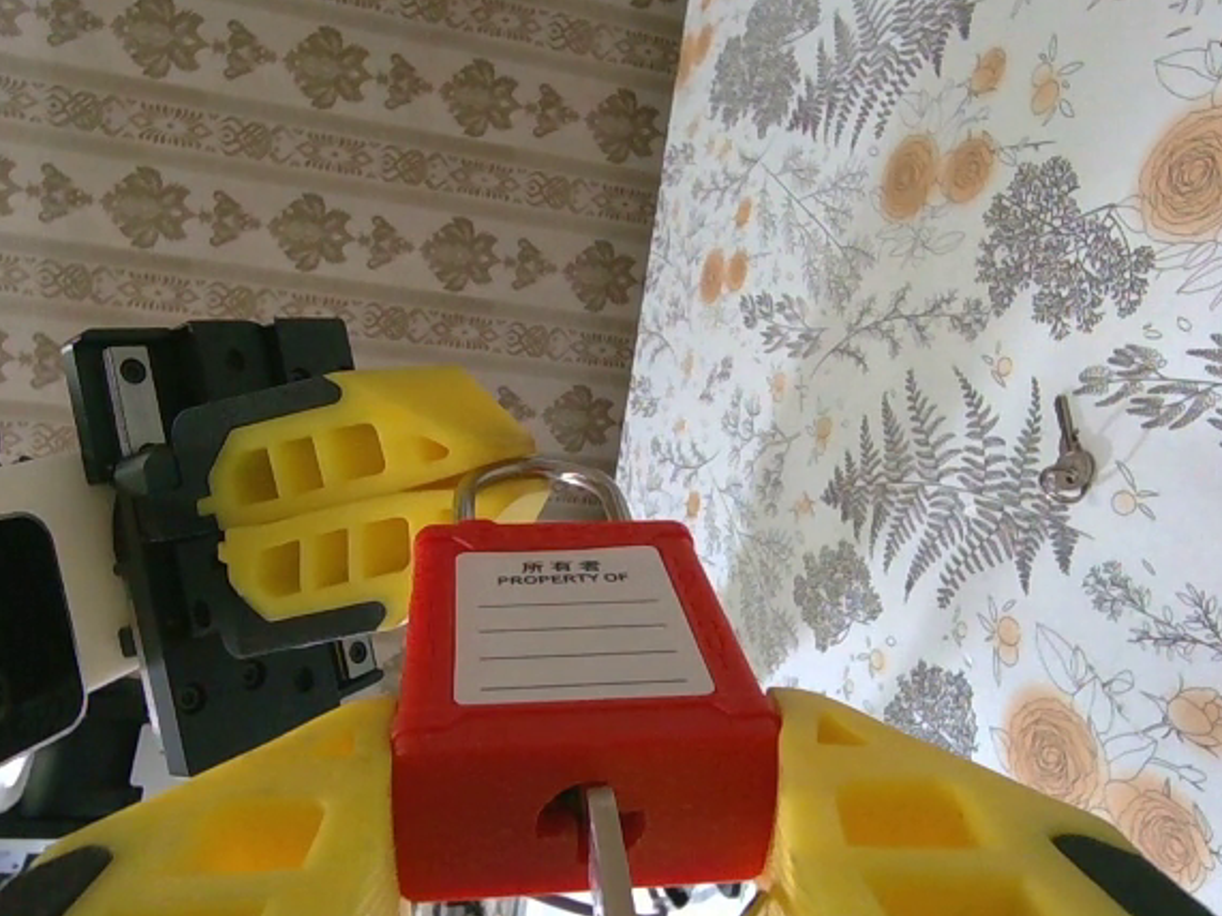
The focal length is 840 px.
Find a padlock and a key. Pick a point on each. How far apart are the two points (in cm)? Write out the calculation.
Padlock: pixel (572, 666), depth ≈ 8.7 cm
Key: pixel (1066, 480), depth ≈ 28.8 cm
Offset in the image plane ≈ 17.3 cm
Depth offset = 28.8 - 8.7 = 20.1 cm
Straight-line distance = √(offset in the image plane² + depth offset²) = √(17.3² + 20.1²) = 26.5 cm
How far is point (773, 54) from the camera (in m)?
0.537
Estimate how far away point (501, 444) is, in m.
0.156
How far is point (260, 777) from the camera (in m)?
0.074
